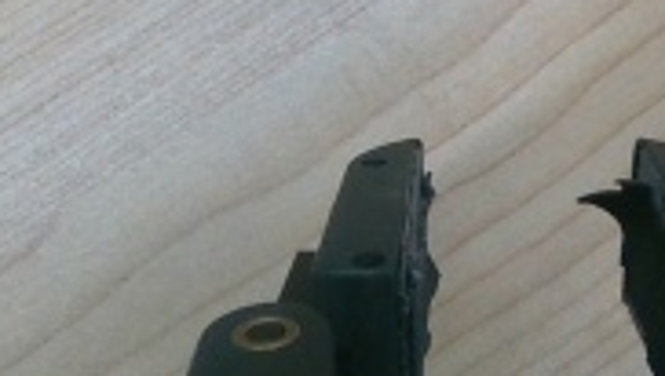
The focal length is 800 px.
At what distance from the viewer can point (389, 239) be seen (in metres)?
0.085

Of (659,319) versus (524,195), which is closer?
(659,319)

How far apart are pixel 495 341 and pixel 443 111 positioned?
0.149ft

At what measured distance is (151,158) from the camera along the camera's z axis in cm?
15.6

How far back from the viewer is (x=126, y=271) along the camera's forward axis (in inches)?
5.99

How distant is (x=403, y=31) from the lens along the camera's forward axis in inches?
6.24

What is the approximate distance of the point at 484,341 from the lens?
145 mm

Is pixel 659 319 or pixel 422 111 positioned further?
pixel 422 111

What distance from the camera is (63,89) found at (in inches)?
6.29

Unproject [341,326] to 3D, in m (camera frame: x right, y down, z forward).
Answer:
(0.001, 0.014, 0.080)

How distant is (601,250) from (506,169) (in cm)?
2.4

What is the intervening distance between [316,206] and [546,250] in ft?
0.146

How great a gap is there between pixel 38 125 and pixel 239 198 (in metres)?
0.039

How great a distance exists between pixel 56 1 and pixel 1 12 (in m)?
0.010

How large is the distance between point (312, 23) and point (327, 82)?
0.012 m

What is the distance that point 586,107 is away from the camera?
0.502 feet

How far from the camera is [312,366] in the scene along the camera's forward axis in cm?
7.1

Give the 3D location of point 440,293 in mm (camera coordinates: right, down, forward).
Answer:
(21, 20, 147)

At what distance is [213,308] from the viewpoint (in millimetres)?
150

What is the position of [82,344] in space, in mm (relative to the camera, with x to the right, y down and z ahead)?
(-43, 28, 150)
